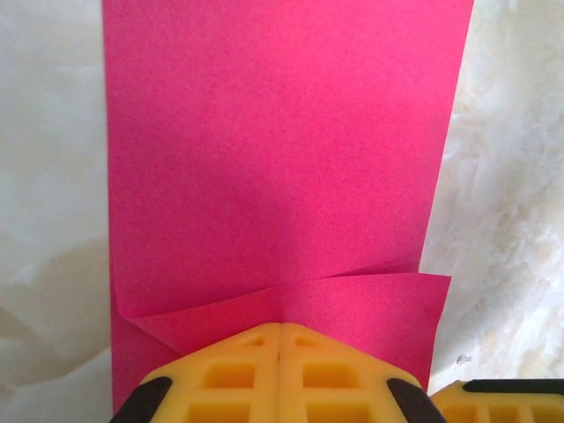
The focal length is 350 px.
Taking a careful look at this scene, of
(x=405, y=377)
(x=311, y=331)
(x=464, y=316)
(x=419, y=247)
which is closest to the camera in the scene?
(x=405, y=377)

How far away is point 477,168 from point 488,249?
4.1cm

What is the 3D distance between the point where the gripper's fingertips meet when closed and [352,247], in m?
0.03

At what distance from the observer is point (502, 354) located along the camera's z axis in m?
0.18

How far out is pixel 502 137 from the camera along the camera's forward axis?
125mm

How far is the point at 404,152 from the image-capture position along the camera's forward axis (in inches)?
3.90

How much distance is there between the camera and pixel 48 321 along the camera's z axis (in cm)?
6.3

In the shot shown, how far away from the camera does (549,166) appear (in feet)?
0.50

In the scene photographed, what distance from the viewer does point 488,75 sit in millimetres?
111

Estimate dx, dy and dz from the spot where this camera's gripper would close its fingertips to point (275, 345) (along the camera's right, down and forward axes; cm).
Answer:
(-0.1, -0.5, -1.7)

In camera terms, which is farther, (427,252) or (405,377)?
(427,252)

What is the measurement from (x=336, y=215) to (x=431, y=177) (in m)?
0.04

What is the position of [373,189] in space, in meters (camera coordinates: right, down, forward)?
(0.027, -0.007, 0.097)

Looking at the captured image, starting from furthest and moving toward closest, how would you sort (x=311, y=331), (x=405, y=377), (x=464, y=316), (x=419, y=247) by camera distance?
(x=464, y=316), (x=419, y=247), (x=311, y=331), (x=405, y=377)

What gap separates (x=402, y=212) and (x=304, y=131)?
46 millimetres

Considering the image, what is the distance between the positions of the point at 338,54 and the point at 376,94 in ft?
0.05

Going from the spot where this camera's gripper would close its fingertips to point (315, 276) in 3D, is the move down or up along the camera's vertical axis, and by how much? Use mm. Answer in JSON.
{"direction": "up", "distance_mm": 18}

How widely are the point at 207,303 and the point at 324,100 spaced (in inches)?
2.11

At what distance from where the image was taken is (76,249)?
2.46 inches

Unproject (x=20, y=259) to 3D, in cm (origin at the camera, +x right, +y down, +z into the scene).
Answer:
(-4.4, 0.8, 5.8)

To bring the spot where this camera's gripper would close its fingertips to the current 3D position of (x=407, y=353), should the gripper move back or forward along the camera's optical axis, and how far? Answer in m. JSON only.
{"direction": "forward", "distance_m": 0.036}

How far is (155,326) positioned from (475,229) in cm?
12.0

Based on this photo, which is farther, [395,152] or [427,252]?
[427,252]

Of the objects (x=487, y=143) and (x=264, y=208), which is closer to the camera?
(x=264, y=208)

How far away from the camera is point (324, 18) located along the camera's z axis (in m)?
0.07

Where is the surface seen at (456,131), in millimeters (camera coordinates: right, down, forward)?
(57, -26, 110)

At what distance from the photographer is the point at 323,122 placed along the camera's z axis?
0.08m
